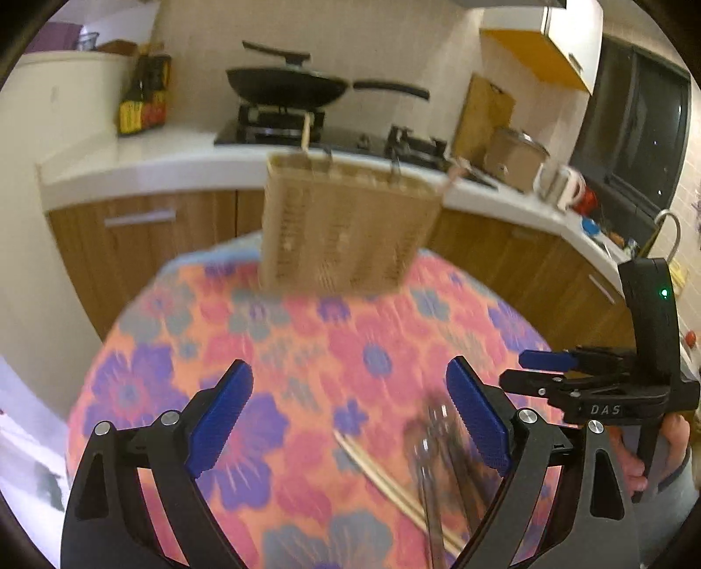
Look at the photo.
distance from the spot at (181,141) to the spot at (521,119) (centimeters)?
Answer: Approx. 154.9 cm
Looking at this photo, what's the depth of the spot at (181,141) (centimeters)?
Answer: Approx. 40.2 cm
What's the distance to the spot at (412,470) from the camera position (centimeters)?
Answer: Approx. 18.7 cm
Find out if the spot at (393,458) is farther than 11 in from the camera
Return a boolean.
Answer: False
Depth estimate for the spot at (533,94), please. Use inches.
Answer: Approx. 36.3 in
